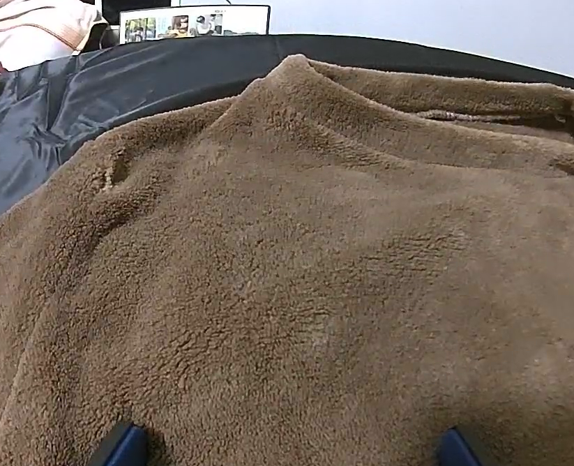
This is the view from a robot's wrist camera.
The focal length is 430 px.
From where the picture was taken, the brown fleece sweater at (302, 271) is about 14.6 centimeters away.
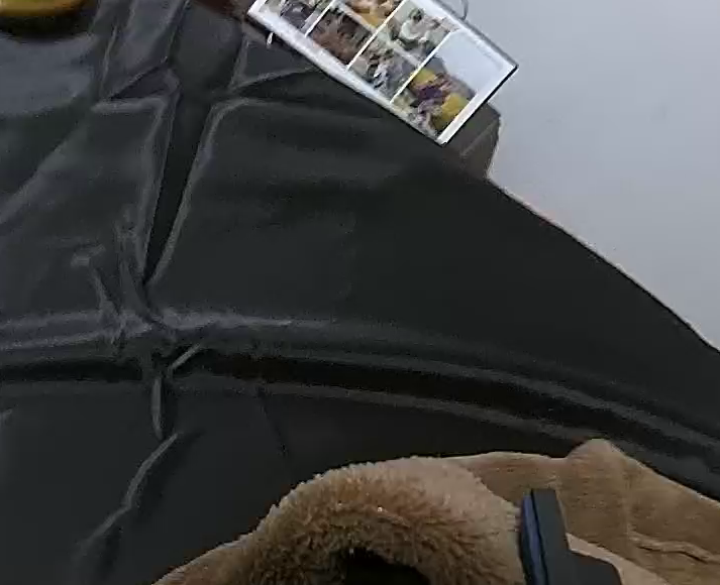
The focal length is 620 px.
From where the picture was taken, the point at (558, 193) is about 94.5 centimeters away.
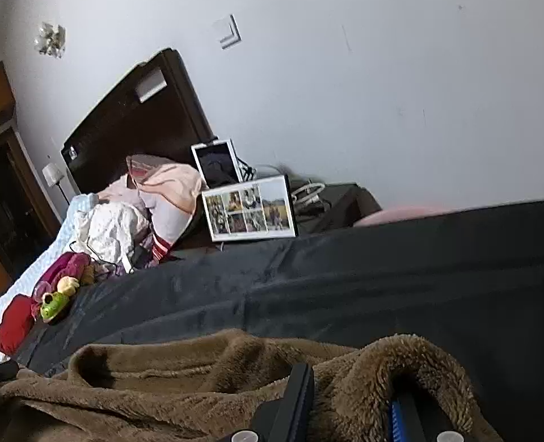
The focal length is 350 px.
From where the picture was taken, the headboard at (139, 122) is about 142.1 centimeters away.
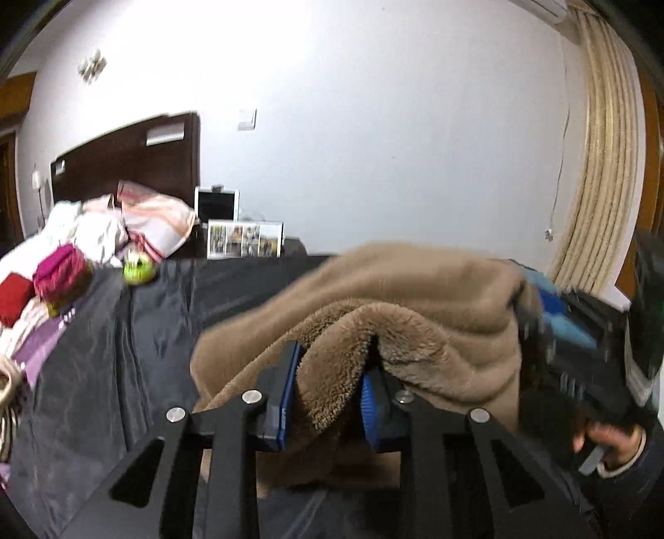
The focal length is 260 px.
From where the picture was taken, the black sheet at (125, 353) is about 25.9 centimeters away.
